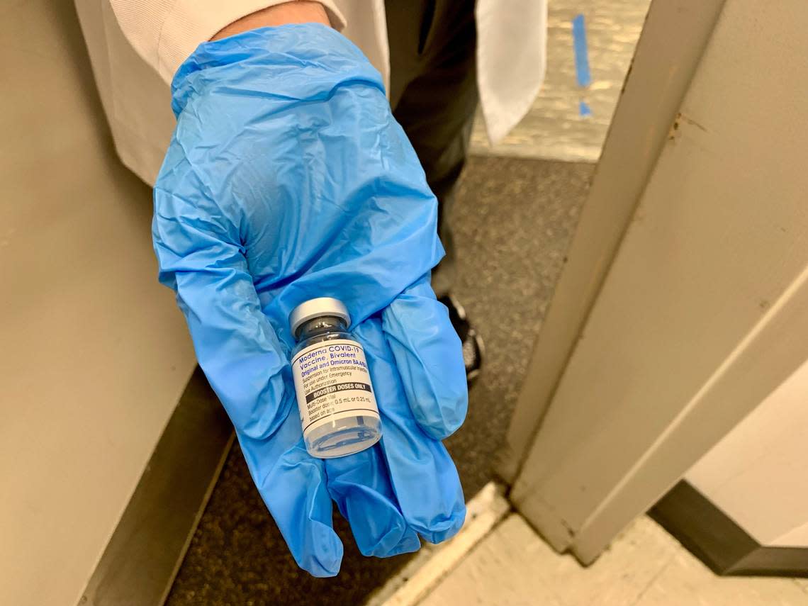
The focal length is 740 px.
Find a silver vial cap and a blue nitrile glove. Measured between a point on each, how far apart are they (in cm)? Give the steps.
Silver vial cap: at (317, 311), depth ≈ 23.8 cm
Blue nitrile glove: at (298, 238), depth ≈ 25.7 cm
Difference across the image ≈ 2.7 cm
Depth difference = 25.7 − 23.8 = 1.9 cm
Distance = √(difference across the image² + depth difference²) = √(2.7² + 1.9²) = 3.3 cm
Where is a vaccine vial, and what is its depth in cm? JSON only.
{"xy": [331, 380], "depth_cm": 22.2}
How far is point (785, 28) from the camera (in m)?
0.194
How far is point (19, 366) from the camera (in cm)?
30.8
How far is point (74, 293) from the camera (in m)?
0.335
